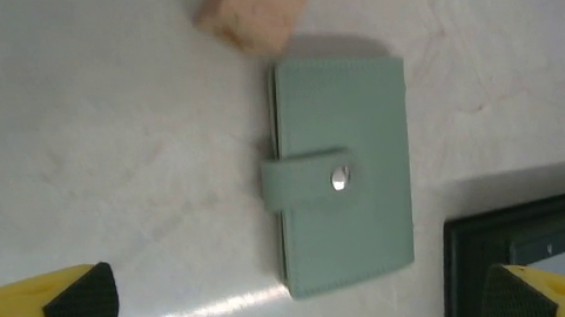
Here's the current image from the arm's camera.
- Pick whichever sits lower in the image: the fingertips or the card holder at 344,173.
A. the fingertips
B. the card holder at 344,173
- A
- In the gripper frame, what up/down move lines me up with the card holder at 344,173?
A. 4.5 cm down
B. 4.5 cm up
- A
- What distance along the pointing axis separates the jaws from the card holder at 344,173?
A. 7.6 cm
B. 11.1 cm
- B
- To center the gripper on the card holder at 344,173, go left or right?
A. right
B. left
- A
